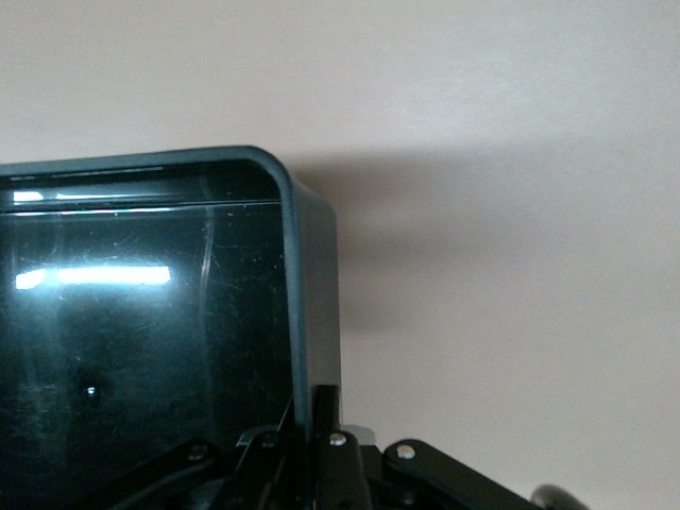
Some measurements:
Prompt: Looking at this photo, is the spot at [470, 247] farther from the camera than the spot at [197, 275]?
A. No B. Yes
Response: B. Yes

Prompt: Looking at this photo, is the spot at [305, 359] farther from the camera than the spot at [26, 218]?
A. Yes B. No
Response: B. No

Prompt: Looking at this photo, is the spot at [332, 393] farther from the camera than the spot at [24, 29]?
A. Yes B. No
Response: B. No

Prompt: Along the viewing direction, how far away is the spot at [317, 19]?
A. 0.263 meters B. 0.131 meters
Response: A. 0.263 meters

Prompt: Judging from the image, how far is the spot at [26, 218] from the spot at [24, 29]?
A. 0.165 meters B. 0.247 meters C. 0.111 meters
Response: A. 0.165 meters

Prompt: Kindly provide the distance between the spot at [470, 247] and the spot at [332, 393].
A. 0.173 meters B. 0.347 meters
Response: A. 0.173 meters

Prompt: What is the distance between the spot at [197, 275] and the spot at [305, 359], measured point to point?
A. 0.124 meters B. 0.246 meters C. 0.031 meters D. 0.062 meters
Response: A. 0.124 meters

